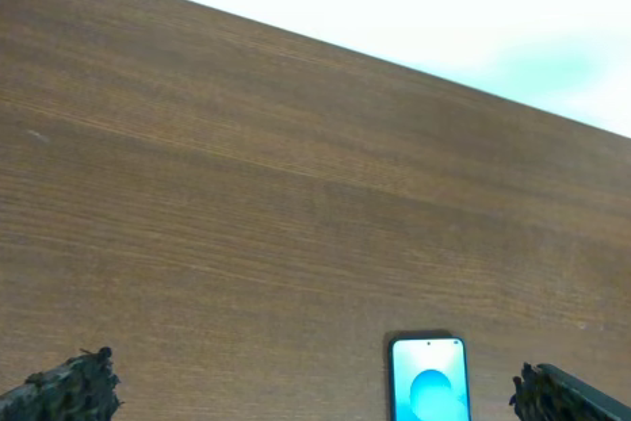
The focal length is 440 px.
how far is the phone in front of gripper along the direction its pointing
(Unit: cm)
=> approx. 21.2 centimeters
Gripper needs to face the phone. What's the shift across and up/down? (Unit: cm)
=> right 9.4 centimeters / down 24.0 centimeters
